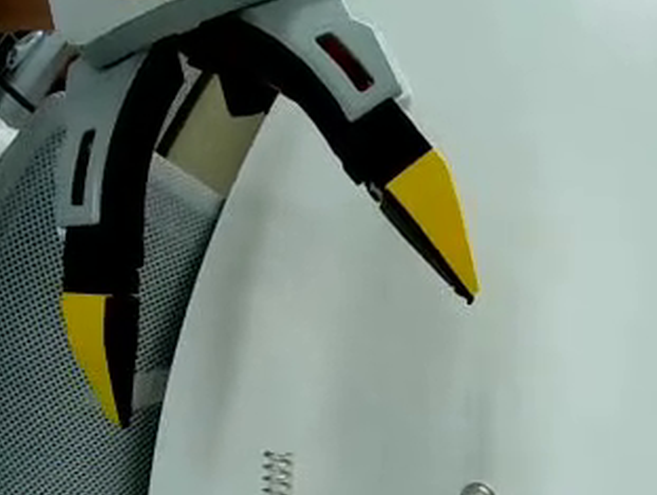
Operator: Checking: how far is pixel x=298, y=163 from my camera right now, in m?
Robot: 0.303
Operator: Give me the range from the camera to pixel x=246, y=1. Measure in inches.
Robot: 5.1
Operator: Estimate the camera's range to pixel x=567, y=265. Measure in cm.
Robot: 21.1
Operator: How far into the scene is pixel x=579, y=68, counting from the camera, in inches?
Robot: 10.6
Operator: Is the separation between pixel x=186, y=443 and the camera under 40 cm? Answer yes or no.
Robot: Yes
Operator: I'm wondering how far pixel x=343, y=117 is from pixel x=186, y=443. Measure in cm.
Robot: 20.7
